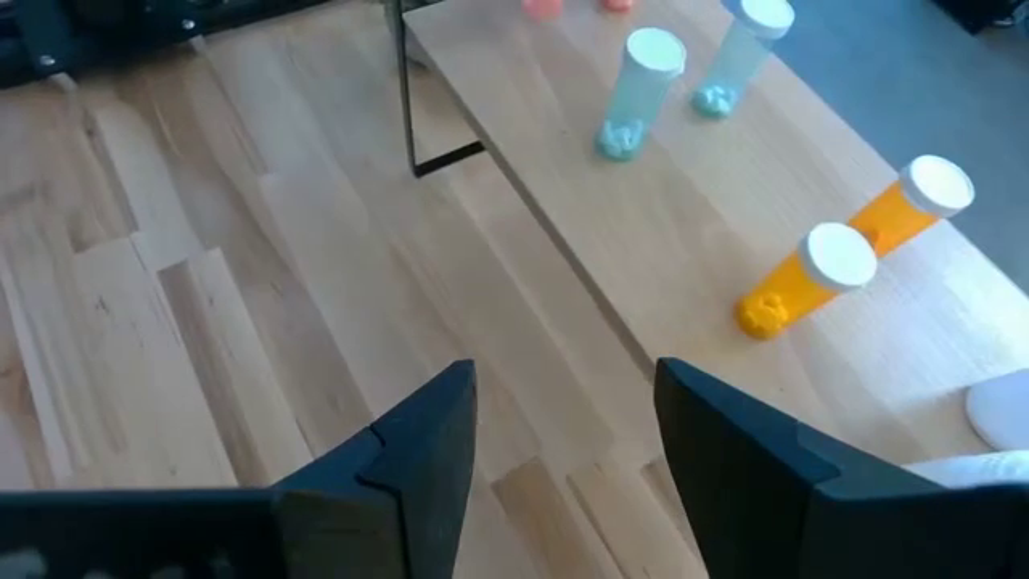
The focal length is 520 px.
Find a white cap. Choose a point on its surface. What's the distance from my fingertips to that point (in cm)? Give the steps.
Where the fingertips would meet: pixel (574, 379), depth ≈ 10.9 cm
White cap: pixel (934, 179), depth ≈ 20.8 cm
Forward = object depth − fingertip depth = 20.8 − 10.9 = 9.9 cm
Right of the fingertips ≈ 15.5 cm
Down from the fingertips ≈ -6.3 cm
Distance = √(forward² + right² + down²) = √(9.9² + 15.5² + (-6.3)²) = 19.4 cm
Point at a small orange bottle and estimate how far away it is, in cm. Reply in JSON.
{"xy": [830, 266], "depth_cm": 18.6}
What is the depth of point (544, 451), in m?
0.35
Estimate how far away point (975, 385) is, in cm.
23.8
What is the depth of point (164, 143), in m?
0.42
